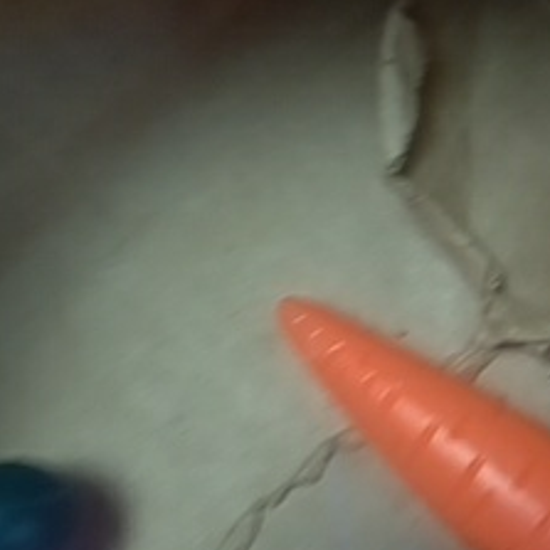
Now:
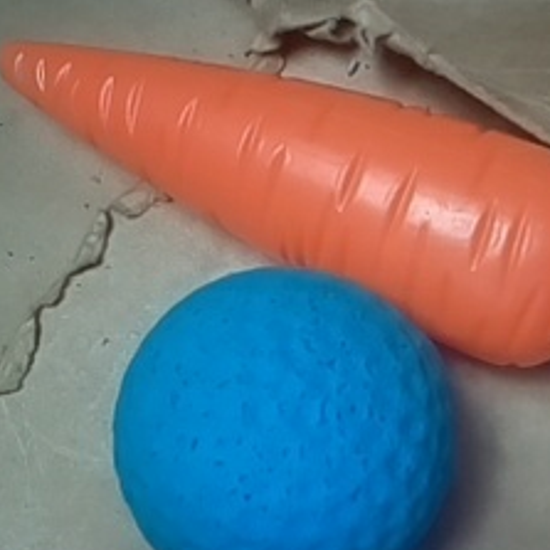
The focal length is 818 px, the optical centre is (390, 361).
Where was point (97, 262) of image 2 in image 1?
[313, 481]
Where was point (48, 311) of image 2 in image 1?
[268, 510]
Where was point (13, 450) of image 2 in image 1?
out of view
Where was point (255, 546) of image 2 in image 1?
out of view
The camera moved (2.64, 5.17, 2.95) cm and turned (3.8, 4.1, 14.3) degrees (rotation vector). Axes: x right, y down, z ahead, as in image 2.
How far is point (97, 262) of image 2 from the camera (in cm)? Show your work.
Match in image 1: (313, 481)
Lens distortion: small
With the camera's turn undone = (313, 481) rotated by (-3.8, -4.1, -14.3) degrees = (292, 561)
Disparity in y = 561 - 262 = 299 px
Pixels from centre = 561 - 361 = 200 px
Depth = (focal length × move down - pixels from centre × move ahead) / disparity = (818 × 5.17 - 200 × 2.95) / 299 = (4229.06 - 590) / 299 = 3639.06 / 299 = 12.2 cm
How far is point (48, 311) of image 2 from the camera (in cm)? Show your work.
Match in image 1: (268, 510)
Lens distortion: small
With the camera's turn undone = (268, 510) rotated by (-3.8, -4.1, -14.3) degrees = (254, 602)
Disparity in y = 602 - 311 = 291 px
Pixels from centre = 602 - 361 = 241 px
Depth = (focal length × move down - pixels from centre × move ahead) / disparity = (818 × 5.17 - 241 × 2.95) / 291 = (4229.06 - 710.95) / 291 = 3518.11 / 291 = 12.1 cm
